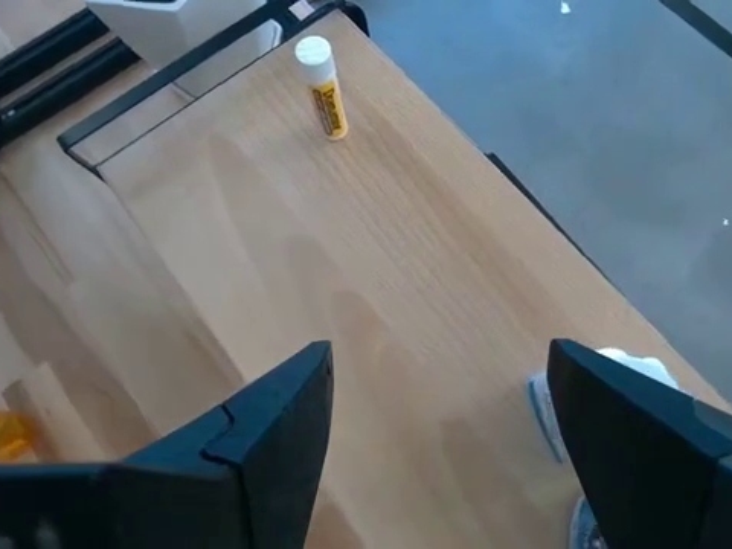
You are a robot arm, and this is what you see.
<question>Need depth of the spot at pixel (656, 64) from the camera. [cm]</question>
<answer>146.8 cm</answer>
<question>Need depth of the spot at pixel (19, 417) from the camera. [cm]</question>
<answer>43.1 cm</answer>
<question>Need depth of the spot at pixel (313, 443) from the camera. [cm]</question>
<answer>8.7 cm</answer>
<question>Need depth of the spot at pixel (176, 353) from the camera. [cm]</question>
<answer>44.6 cm</answer>
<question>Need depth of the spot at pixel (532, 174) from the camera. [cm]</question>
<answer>139.6 cm</answer>
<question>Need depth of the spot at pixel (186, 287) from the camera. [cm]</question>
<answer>30.0 cm</answer>
